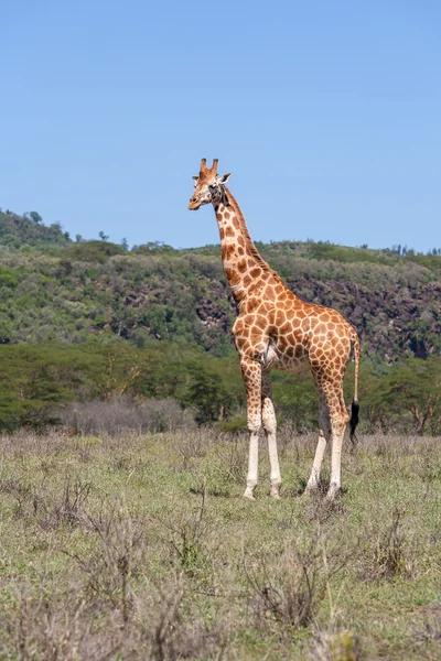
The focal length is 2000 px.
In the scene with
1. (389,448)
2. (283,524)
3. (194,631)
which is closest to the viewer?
(194,631)

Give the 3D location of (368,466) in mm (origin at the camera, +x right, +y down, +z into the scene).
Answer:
(1715, 1575, 23172)

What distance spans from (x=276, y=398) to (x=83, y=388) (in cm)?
771

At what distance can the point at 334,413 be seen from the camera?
18.8 metres

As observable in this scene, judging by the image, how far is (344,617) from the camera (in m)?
10.6

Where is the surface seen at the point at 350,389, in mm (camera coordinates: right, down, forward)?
(5039, 2294, 77937)

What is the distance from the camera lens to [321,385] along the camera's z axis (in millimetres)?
18750

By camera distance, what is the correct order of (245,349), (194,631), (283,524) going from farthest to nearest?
(245,349)
(283,524)
(194,631)

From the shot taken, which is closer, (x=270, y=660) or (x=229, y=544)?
(x=270, y=660)

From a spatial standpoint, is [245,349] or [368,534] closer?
[368,534]

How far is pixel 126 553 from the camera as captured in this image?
1156 centimetres

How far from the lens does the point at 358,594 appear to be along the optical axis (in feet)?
38.5

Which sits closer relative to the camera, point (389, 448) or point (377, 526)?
point (377, 526)

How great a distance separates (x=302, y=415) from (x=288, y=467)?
2042 inches

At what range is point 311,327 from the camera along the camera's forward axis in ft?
61.3

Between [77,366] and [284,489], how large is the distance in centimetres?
5637

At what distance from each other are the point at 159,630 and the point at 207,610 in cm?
180

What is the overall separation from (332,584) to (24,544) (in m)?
2.66

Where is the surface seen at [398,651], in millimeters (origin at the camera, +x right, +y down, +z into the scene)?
(864, 1560, 9727)

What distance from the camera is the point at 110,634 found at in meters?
9.38

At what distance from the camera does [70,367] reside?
75.6 m

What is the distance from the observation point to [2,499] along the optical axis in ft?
56.0

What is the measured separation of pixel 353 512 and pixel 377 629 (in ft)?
20.7
